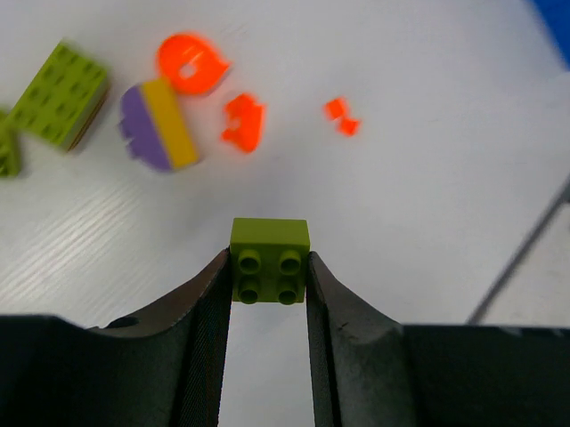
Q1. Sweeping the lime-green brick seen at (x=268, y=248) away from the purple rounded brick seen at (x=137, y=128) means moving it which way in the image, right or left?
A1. right

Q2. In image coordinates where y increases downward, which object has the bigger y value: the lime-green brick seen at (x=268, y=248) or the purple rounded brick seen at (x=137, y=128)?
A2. the lime-green brick

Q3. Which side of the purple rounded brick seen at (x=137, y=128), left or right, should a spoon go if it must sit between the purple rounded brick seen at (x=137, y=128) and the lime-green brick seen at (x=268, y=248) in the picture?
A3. right

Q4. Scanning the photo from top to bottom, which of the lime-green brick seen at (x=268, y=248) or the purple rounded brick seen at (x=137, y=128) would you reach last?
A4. the lime-green brick

